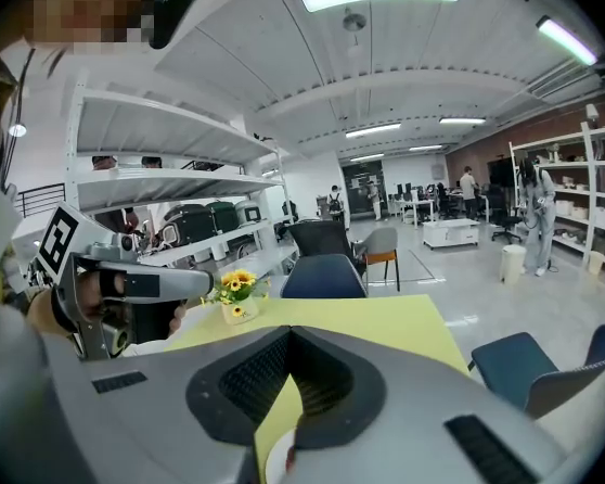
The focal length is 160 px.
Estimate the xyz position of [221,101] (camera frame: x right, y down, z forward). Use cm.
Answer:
(-102.7, -187.3, 162.7)

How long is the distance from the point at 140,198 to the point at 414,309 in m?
1.643

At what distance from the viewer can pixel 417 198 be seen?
13.079 ft

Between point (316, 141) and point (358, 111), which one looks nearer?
point (358, 111)

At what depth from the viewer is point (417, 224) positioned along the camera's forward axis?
431.9 cm

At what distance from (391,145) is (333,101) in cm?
349.0

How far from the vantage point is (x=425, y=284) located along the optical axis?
5.692 feet

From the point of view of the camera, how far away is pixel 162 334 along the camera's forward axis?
0.443 ft

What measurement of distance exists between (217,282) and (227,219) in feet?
2.846

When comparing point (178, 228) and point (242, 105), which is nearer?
point (178, 228)

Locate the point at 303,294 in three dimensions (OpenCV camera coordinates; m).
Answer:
(0.005, 0.267, 0.807)

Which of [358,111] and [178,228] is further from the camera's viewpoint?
[358,111]

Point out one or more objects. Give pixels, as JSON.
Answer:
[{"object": "plate", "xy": [274, 466]}]

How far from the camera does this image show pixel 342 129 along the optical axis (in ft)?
12.238

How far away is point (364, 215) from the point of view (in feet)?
18.267

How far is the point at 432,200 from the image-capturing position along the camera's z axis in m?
3.601

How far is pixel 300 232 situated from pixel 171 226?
2.933 feet

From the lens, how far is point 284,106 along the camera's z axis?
225.2cm
